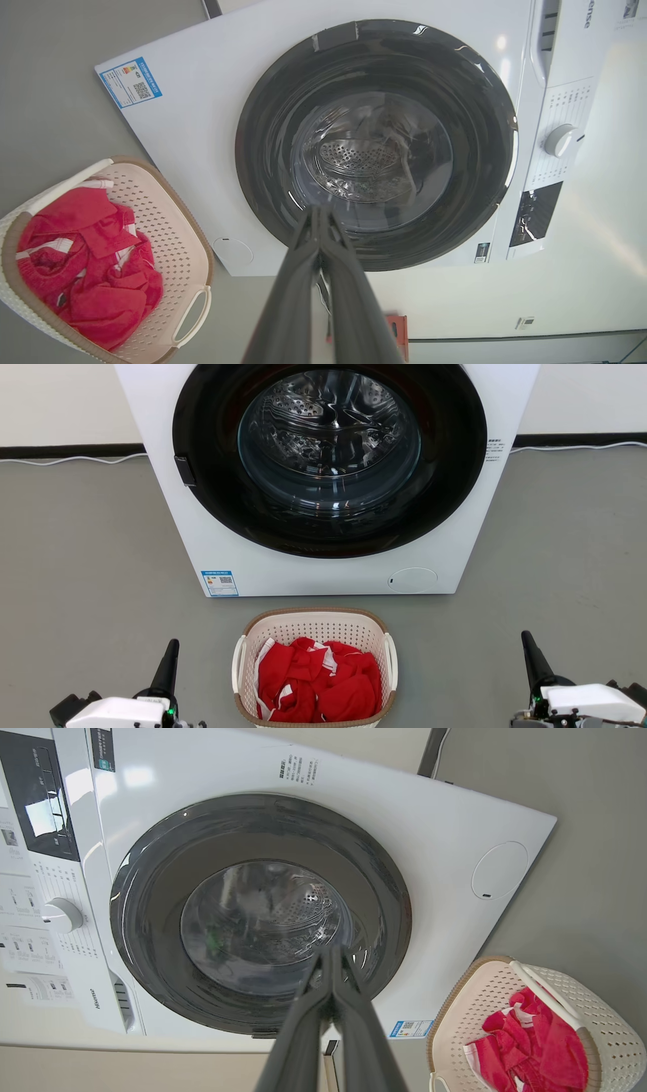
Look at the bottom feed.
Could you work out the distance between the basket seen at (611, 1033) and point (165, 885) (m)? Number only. 0.629
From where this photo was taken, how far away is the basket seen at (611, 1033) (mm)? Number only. 310
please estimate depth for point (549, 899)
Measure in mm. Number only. 477
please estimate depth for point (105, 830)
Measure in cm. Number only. 38.4
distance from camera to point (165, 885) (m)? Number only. 0.411
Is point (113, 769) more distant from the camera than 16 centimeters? Yes.
